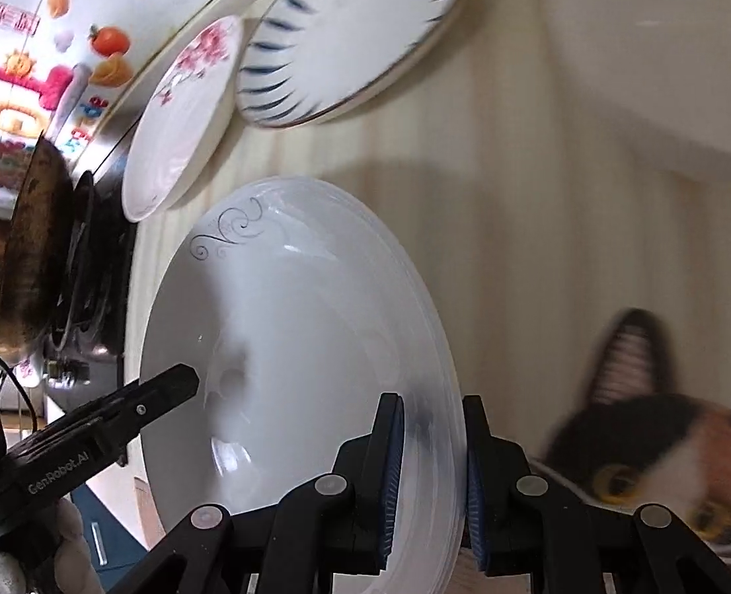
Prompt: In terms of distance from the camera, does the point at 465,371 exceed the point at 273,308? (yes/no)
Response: No

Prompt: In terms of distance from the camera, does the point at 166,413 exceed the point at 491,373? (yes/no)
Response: Yes

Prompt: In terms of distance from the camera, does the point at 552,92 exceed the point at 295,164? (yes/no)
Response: No

